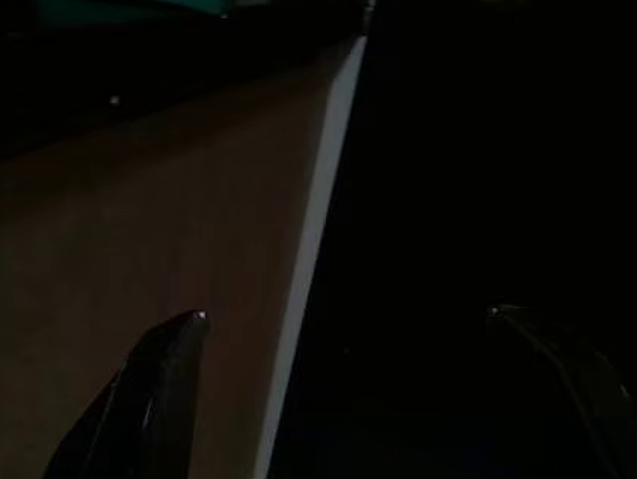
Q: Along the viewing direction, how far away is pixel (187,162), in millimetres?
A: 487
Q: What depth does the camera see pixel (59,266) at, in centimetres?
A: 39.2
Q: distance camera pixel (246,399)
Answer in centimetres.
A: 82.2
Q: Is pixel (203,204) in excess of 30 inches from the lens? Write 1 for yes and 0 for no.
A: 0
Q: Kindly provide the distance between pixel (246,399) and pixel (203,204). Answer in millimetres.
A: 382
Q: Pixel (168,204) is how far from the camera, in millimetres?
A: 481
